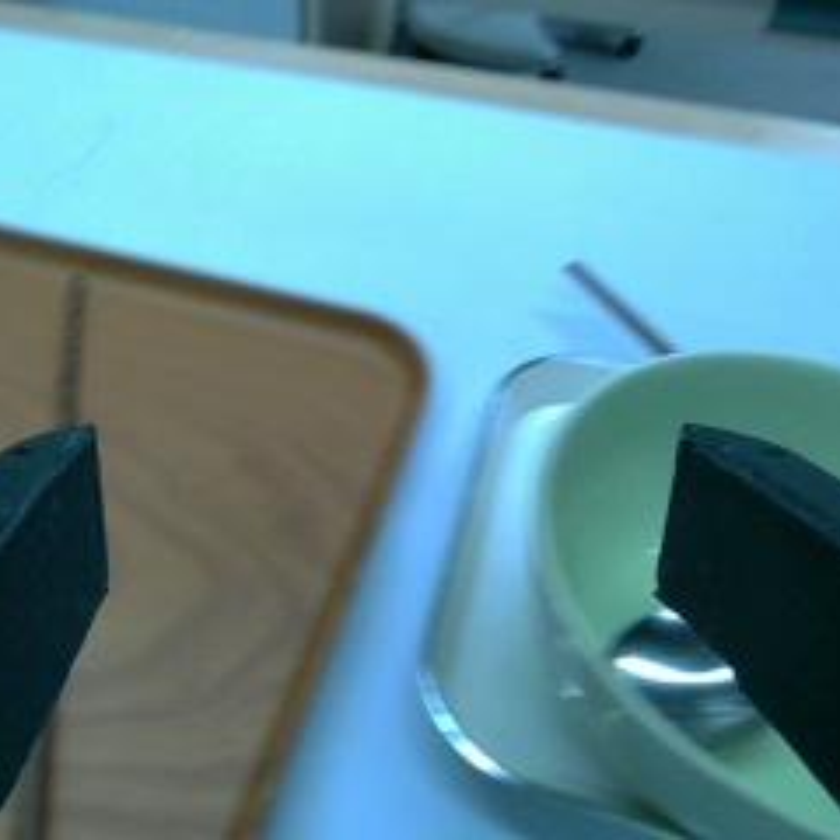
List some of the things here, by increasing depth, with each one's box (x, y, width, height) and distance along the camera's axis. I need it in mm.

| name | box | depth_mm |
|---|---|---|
| white tray | [420, 357, 252, 479] | 202 |
| thin brown stick | [564, 259, 112, 95] | 324 |

